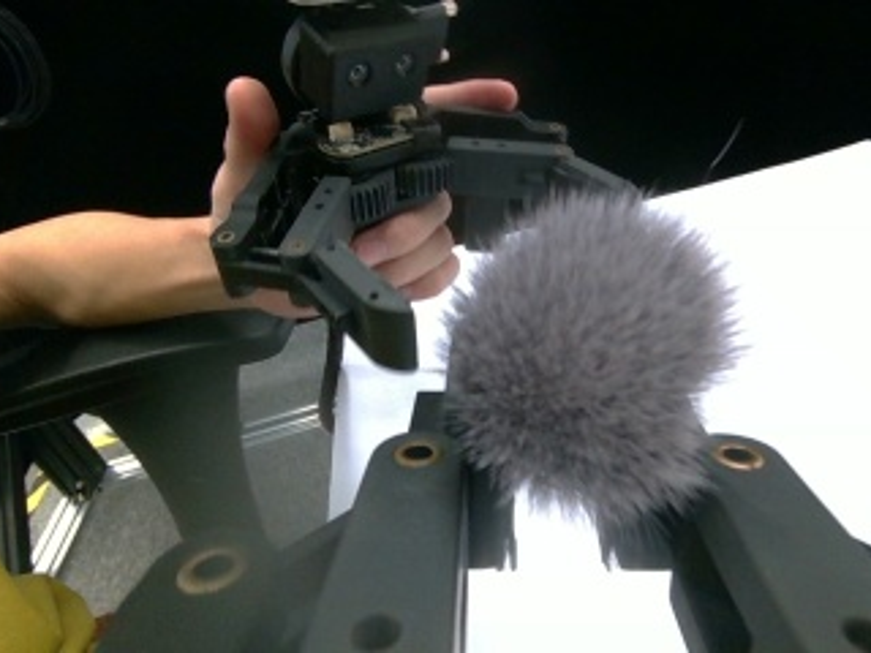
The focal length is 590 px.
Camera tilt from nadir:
56 degrees
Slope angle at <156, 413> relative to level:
84 degrees
